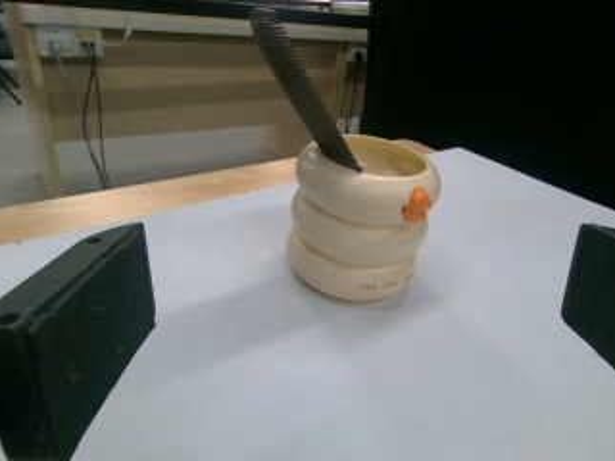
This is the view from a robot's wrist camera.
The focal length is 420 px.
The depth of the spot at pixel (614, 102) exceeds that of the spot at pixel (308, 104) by 0.790 m.
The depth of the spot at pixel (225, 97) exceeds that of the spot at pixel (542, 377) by 1.380 m.
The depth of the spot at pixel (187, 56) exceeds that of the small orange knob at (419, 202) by 1.224 m.
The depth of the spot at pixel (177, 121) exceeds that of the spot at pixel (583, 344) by 1.281 m.
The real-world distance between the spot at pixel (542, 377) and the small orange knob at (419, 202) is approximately 0.142 m.
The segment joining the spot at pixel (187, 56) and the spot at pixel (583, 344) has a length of 1.515 m.
